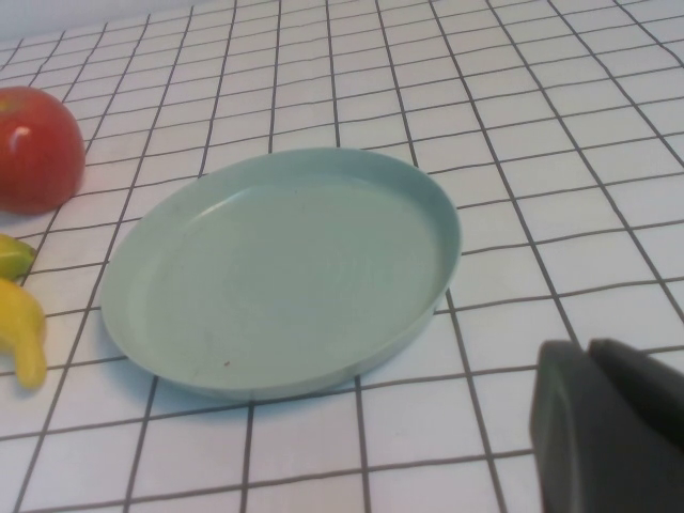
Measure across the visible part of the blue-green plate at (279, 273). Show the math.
Actual size ~ 19.7 cm
Opposite edges: (103, 320), (461, 230)
Size in the image = sqrt((461 - 103)**2 + (320 - 230)**2) = 369 px
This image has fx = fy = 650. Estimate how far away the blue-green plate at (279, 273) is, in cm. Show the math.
Distance from the camera = focal length * actual size / size in the image = 650 * 19.7 / 369 = 34.7 cm
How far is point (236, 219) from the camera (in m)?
0.414
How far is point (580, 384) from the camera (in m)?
0.098
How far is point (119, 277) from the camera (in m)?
0.368
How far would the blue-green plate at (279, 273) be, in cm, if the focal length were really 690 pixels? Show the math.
Distance from the camera = focal length * actual size / size in the image = 690 * 19.7 / 369 = 36.8 cm
